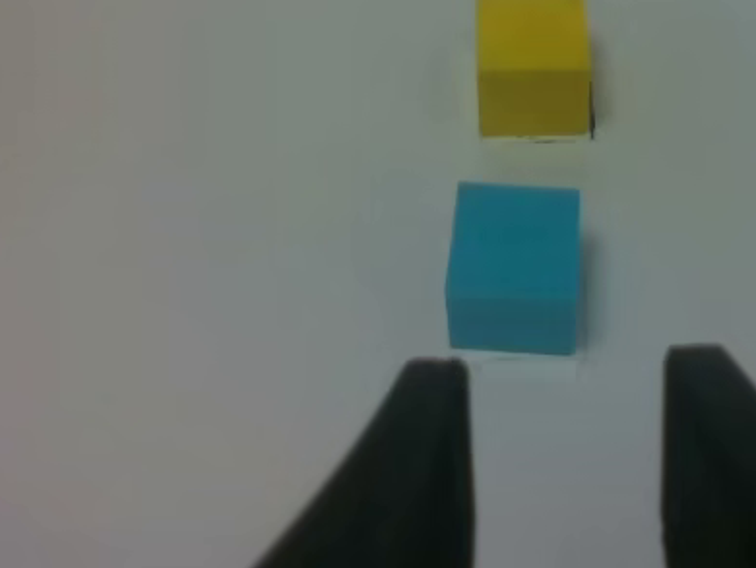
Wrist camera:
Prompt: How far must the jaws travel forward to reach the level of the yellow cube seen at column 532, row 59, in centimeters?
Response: Looks like 29.3cm.

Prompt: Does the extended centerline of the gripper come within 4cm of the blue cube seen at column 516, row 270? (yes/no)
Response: no

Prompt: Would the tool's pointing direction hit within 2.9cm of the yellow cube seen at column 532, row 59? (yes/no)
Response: no

